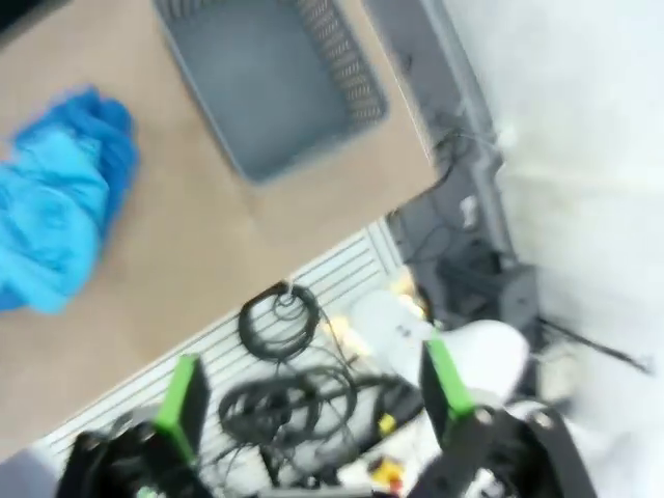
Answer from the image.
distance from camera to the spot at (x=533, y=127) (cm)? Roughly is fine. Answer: around 146 cm
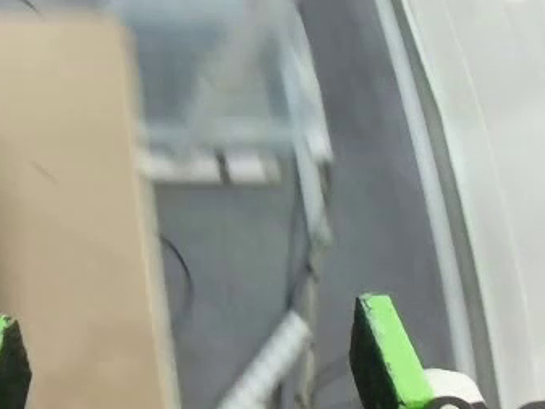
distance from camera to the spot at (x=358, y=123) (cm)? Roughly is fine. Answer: around 161 cm
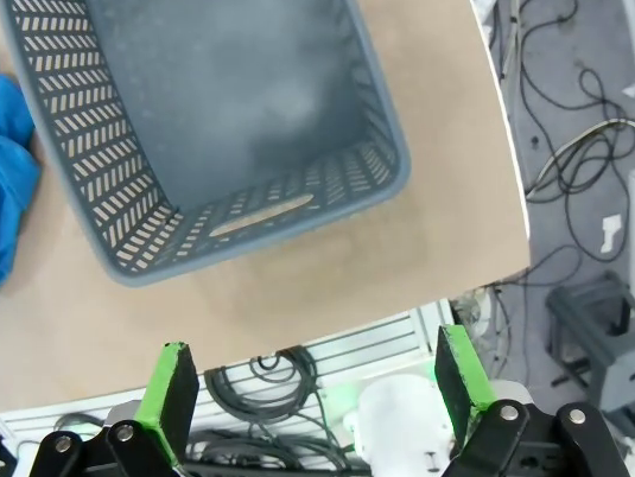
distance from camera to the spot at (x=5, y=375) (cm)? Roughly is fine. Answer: around 50 cm
